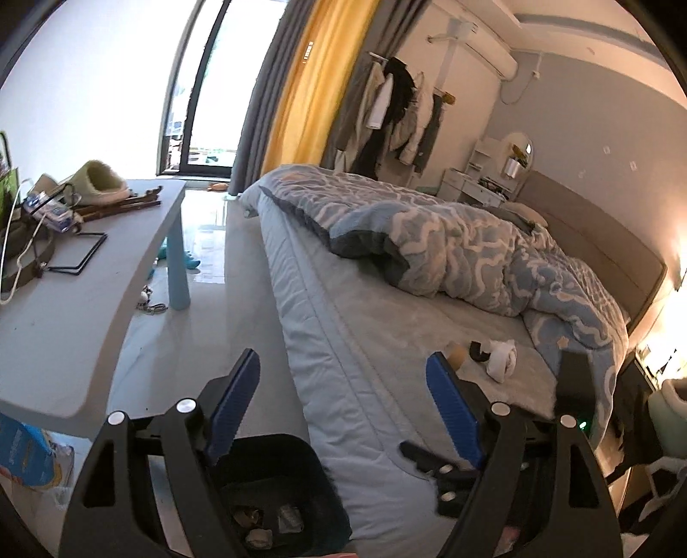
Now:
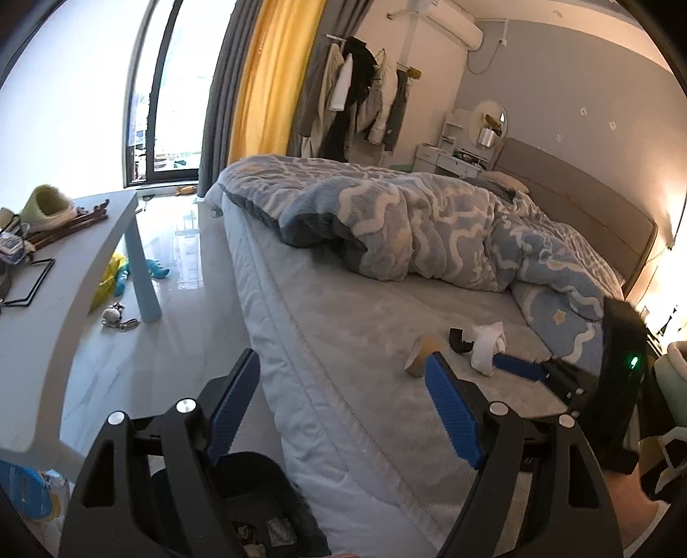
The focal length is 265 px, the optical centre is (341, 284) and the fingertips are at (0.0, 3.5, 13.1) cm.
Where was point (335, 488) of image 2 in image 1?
[371, 465]
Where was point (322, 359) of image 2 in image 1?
[369, 355]
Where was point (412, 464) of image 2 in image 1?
[441, 444]
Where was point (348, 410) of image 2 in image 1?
[391, 397]
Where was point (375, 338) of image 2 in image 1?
[412, 342]
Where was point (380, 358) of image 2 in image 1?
[416, 358]
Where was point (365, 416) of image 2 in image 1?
[404, 403]
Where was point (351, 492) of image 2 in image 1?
[386, 468]
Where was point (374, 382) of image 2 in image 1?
[413, 376]
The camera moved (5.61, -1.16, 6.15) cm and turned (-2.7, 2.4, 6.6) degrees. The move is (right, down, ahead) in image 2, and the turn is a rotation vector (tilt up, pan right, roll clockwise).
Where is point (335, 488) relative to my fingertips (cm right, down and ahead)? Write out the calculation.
Same point in image 1: (371, 465)
Lens distortion: too large to triangulate
Depth by eye ~ 22.6 cm
Right of the camera ~ -0.6 cm
Down from the camera ~ 22.3 cm
Offset = (right, down, depth) - fingertips = (-0.6, 22.3, 22.6) - (0.0, 3.5, 13.1) = (-0.6, 18.8, 9.5) cm
Would the fingertips close on that exact spot? no
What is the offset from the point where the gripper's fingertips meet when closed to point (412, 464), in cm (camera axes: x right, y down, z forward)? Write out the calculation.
Same point in image 1: (441, 444)
Lens distortion: too large to triangulate
Depth by eye ~ 20.0 cm
Right of the camera ~ 6.7 cm
Down from the camera ~ 16.9 cm
Offset = (right, down, depth) - fingertips = (6.7, 16.9, 20.0) - (0.0, 3.5, 13.1) = (6.7, 13.4, 6.9) cm
Would the fingertips close on that exact spot? no
